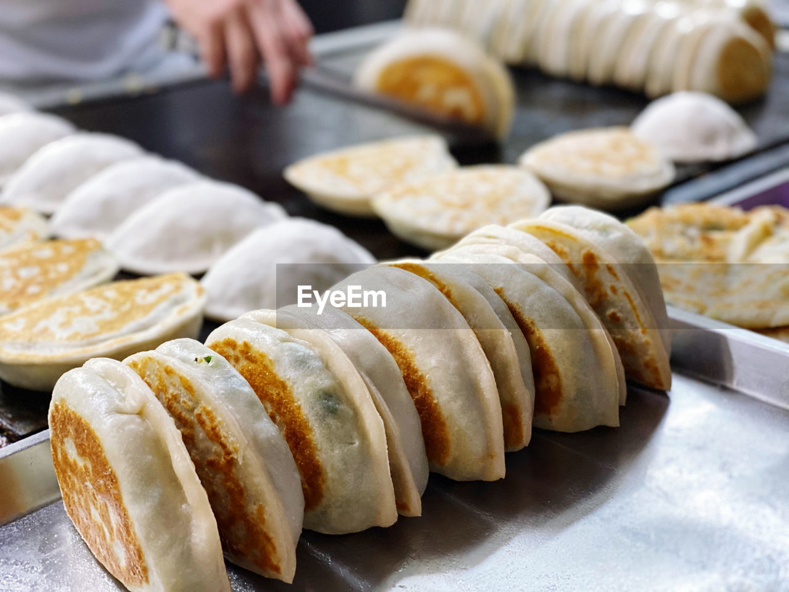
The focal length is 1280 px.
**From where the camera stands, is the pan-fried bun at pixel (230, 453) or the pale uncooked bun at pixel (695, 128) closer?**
The pan-fried bun

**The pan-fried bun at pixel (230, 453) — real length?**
0.125m

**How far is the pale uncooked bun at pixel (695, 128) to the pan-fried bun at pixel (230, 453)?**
0.701m

